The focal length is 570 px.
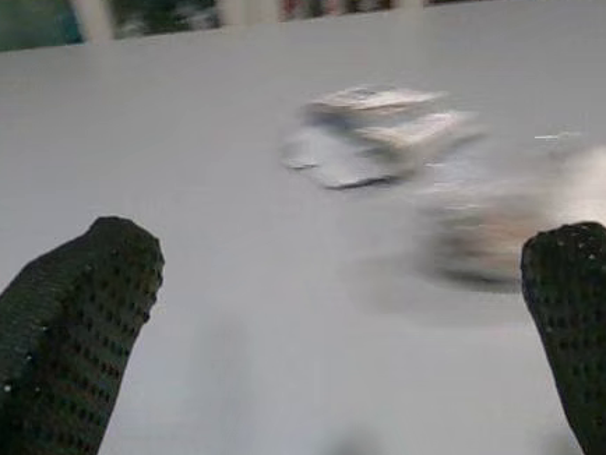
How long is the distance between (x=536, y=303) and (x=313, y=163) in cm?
31.5

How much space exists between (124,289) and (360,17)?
760 mm

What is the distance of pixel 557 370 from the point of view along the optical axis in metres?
0.092

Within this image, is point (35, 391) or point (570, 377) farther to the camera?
point (570, 377)

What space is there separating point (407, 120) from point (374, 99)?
33mm

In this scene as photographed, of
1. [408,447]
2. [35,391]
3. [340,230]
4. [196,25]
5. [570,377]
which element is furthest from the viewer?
[196,25]

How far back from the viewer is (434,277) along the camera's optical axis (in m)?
0.293

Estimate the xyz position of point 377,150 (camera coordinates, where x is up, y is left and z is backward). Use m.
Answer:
(0.056, -0.054, -0.406)

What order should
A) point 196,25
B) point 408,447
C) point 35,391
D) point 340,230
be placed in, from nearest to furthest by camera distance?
point 35,391, point 408,447, point 340,230, point 196,25

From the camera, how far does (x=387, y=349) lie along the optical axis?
0.257m

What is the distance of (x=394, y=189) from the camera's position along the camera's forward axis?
37.1 cm

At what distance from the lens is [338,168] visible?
0.398m

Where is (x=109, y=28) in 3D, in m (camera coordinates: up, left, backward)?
(0.426, 0.415, -1.175)

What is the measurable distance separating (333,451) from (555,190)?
15.9 cm

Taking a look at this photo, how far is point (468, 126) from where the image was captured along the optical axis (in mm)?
392

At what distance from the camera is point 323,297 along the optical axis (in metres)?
0.290

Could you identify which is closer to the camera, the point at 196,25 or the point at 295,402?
the point at 295,402

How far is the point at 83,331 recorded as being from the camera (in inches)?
2.88

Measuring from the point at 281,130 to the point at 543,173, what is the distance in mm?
241

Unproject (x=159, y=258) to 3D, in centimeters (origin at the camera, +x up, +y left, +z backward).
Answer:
(-0.6, 2.6, -10.4)

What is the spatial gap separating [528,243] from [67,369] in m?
0.079

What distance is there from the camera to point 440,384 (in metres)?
0.238
